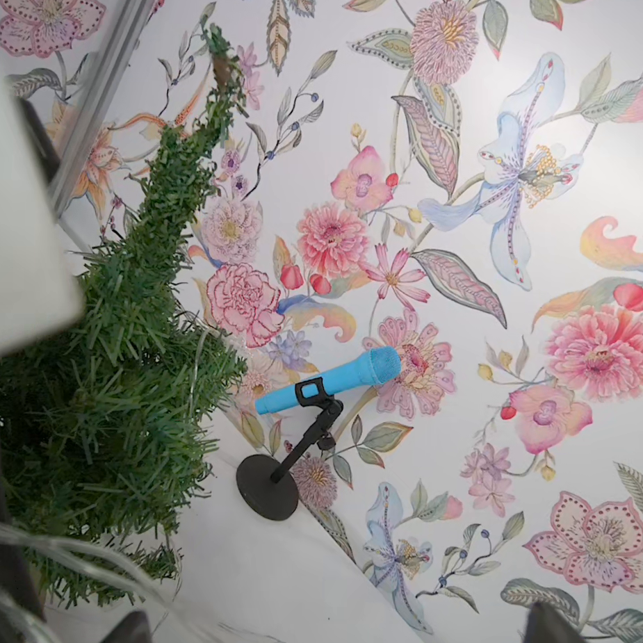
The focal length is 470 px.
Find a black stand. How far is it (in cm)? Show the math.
Pixel: (270, 493)
Edge pixels: (252, 509), (331, 395)
Size in pixels = √((331 − 252)² + (509 − 395)²) = 139 px
Actual size ≈ 20.2 cm
Distance from the camera = focal length × actual size / size in pixels = 470 × 20.2 / 139 = 68.3 cm
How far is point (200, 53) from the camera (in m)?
0.764
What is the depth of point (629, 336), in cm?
58.9
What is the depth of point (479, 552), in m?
0.706
